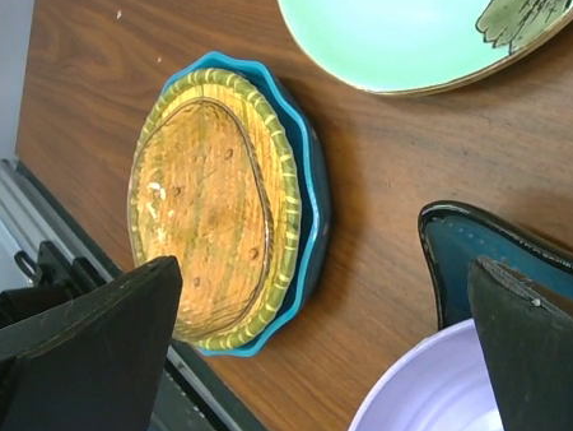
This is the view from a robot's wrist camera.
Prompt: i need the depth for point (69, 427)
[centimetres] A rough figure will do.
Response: 9 cm, roughly.

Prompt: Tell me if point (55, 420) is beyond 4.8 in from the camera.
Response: no

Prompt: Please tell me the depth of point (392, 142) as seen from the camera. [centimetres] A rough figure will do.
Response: 26 cm from the camera.

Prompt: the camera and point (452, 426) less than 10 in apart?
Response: yes

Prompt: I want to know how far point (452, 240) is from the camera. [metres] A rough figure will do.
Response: Estimated at 0.19 m.

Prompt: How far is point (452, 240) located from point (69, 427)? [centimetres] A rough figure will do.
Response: They're about 15 cm apart.

